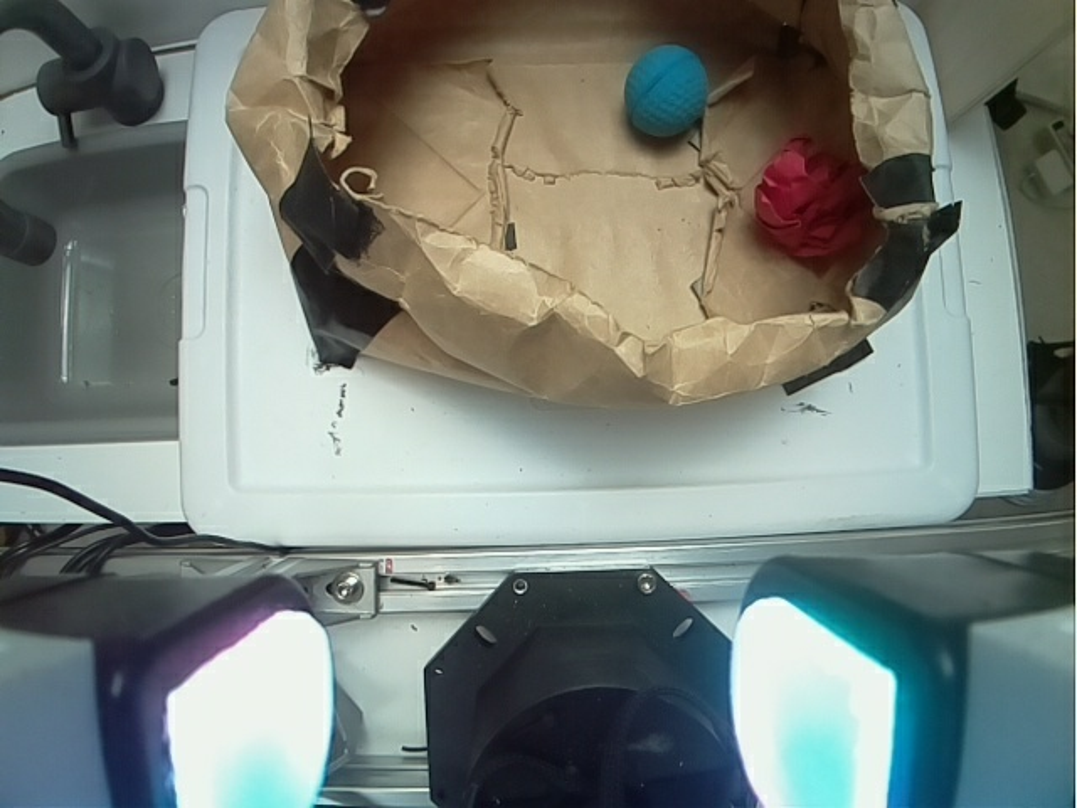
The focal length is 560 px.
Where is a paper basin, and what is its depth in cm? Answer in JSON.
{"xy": [507, 287], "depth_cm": 18.1}
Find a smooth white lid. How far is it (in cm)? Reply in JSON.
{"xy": [589, 457], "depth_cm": 27.7}
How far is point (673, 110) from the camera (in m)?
0.264
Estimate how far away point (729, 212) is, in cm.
28.6
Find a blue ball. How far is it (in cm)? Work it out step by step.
Pixel: (668, 88)
Endpoints: (667, 44), (667, 137)
Span in the image = 137 - 44 = 93 px
Actual span ≈ 4.3 cm
Distance = focal length × actual span / span in the image = 560 × 4.3 / 93 = 25.9 cm
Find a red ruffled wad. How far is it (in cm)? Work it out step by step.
Pixel: (817, 201)
Endpoints: (762, 176), (863, 233)
Span in the image = √((863 - 762)² + (233 - 176)²) = 116 px
Actual span ≈ 5.5 cm
Distance = focal length × actual span / span in the image = 560 × 5.5 / 116 = 26.6 cm
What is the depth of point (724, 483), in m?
0.276
